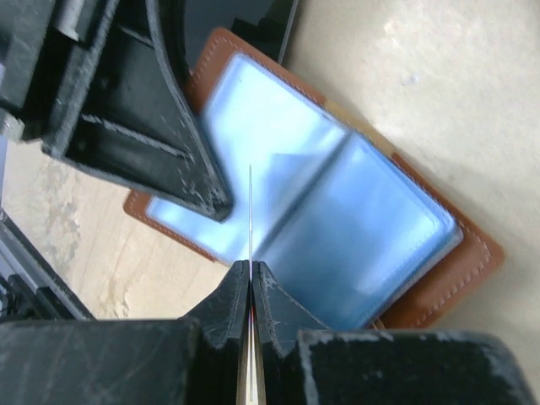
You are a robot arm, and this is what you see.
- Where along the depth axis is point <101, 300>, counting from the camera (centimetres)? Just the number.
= 31.8
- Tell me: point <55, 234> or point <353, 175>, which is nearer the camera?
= point <353, 175>
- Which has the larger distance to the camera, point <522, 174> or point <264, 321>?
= point <522, 174>
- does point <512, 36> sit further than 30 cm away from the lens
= No
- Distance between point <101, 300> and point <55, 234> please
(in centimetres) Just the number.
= 11.7
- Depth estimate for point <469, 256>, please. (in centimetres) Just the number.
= 13.0
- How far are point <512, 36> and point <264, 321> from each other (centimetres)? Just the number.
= 13.3
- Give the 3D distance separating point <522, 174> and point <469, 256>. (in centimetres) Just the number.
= 3.5
